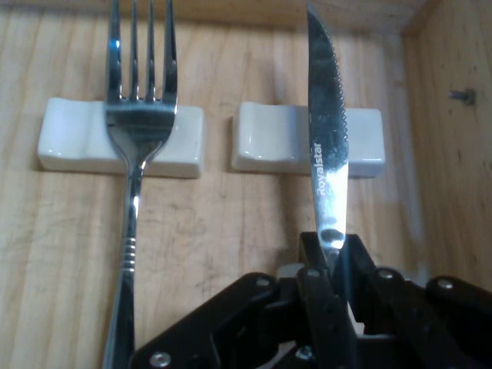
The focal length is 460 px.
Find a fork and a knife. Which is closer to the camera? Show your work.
Fork: pixel (139, 123), depth: about 21.7 cm
Knife: pixel (328, 145), depth: about 18.5 cm
Comparison: 18.5 < 21.7
Closer to the camera: knife
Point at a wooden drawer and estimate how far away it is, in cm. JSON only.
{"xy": [211, 230], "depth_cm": 22.4}
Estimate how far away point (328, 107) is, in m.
0.190
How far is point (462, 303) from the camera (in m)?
0.127
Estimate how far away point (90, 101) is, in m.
0.224
